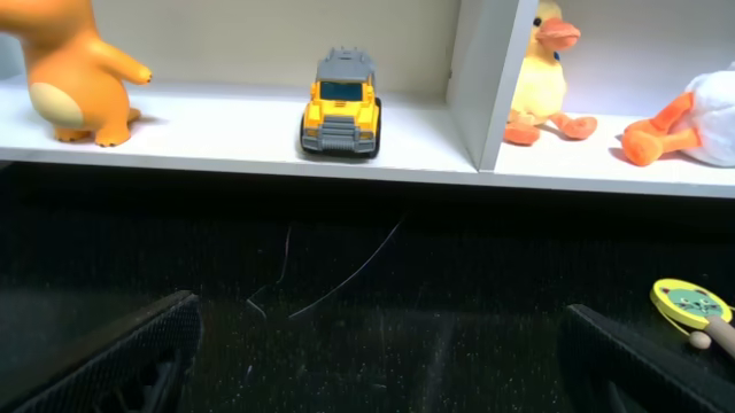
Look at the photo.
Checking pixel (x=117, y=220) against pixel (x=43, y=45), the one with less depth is pixel (x=43, y=45).
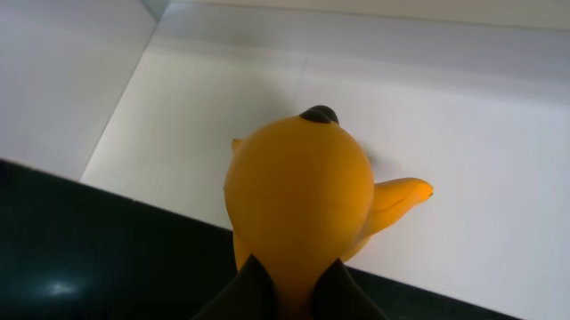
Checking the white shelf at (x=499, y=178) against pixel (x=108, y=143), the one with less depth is the white shelf at (x=499, y=178).
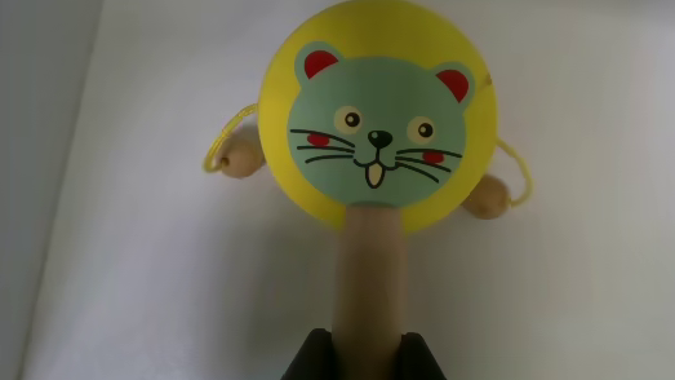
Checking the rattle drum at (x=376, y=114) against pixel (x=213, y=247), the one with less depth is the rattle drum at (x=376, y=114).
